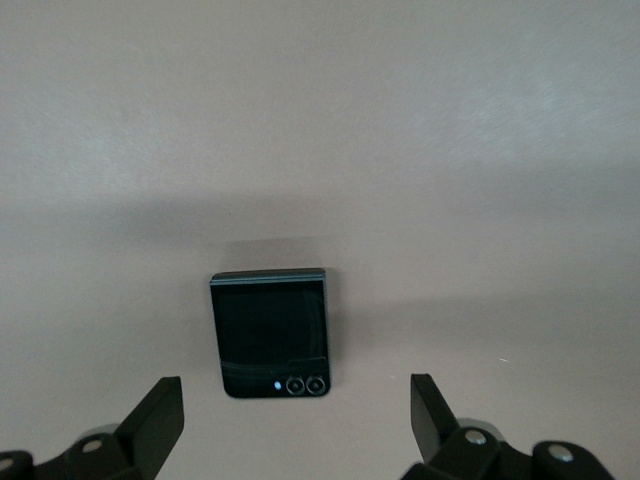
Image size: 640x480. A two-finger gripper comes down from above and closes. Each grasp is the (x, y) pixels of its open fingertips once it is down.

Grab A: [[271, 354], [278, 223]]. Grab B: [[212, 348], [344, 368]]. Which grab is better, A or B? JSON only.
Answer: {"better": "B", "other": "finger_hits_object"}

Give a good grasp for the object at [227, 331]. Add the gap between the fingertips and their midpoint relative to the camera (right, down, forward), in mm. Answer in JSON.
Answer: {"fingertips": [[207, 332], [346, 328]], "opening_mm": 90, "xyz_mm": [-30, 57, 247]}

